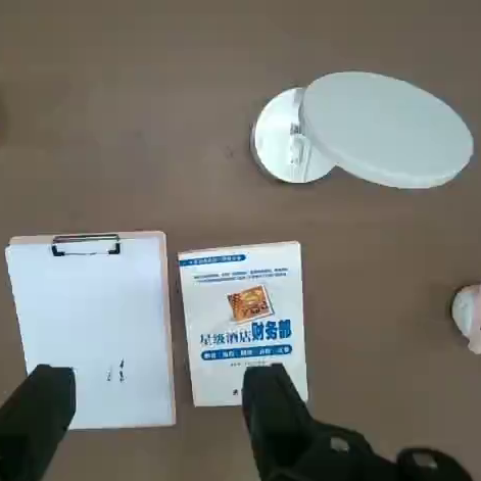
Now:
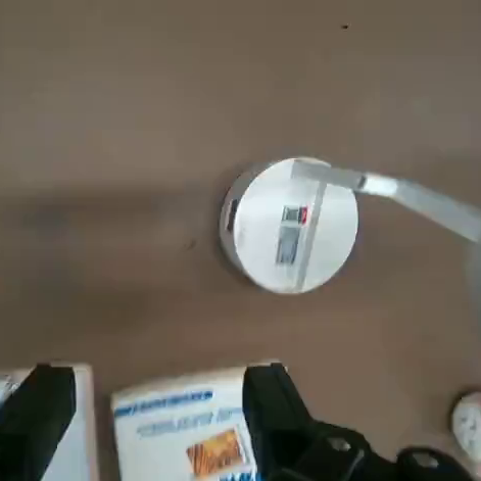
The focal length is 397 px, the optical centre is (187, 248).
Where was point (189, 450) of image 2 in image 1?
[229, 296]
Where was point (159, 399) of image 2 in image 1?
[209, 257]
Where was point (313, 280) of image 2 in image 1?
[314, 175]
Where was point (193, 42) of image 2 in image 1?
[231, 19]
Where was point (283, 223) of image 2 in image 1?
[292, 135]
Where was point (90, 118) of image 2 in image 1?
[167, 73]
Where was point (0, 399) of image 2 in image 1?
[112, 247]
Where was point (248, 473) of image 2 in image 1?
[273, 321]
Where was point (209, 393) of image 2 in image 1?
[243, 256]
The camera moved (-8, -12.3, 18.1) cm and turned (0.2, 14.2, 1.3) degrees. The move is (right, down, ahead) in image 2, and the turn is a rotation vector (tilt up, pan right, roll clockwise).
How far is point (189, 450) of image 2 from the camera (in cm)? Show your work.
Match in image 1: (229, 296)
Lens distortion: small
With the camera's turn undone = (229, 296) rotated by (-0.2, -14.2, -1.3) degrees = (131, 298)
Parallax in y = 298 - 450 = -152 px
Pixels from centre = 298 - 248 = 50 px
Depth = (focal length * move down - pixels from centre * move ahead) / parallax = (397 * (-12.3) - 50 * 18.1) / (-152) = (-4883.1 - 905) / (-152) = -5788.1 / (-152) = 38.1 cm
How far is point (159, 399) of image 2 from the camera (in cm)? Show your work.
Match in image 1: (209, 257)
Lens distortion: small
With the camera's turn undone = (209, 257) rotated by (-0.2, -14.2, -1.3) degrees = (110, 259)
Parallax in y = 259 - 399 = -140 px
Pixels from centre = 259 - 248 = 11 px
Depth = (focal length * move down - pixels from centre * move ahead) / parallax = (397 * (-12.3) - 11 * 18.1) / (-140) = (-4883.1 - 199.1) / (-140) = -5082.2 / (-140) = 36.3 cm
